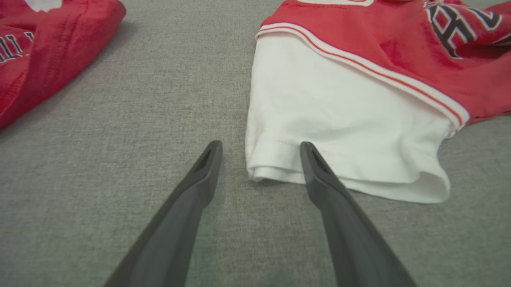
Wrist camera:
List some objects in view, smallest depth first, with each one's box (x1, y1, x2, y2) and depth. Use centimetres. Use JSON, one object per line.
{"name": "red and white jersey", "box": [246, 0, 511, 203], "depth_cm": 12.7}
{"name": "red fabric garment", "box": [258, 0, 511, 130], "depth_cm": 15.6}

